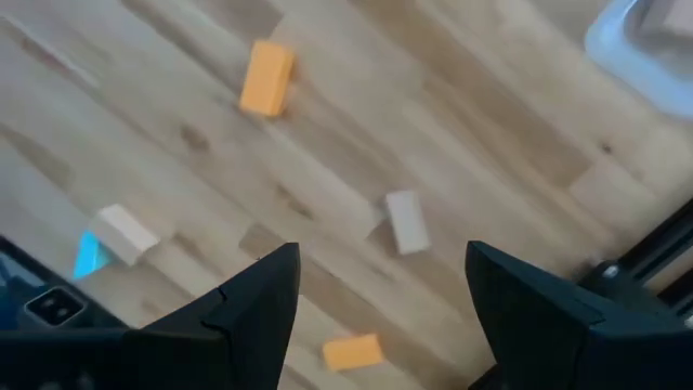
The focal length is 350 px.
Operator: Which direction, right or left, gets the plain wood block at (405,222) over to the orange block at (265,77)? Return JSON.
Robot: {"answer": "left"}
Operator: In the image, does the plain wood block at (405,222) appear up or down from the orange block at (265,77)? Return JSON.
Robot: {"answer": "down"}
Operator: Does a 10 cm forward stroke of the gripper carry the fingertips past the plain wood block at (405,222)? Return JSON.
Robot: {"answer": false}
